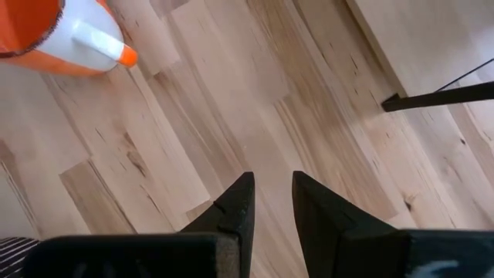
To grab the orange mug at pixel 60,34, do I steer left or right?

left

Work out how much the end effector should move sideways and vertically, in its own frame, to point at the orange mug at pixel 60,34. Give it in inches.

5.5 inches left / 2.5 inches up

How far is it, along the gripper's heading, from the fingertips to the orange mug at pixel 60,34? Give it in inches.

roughly 3.3 inches

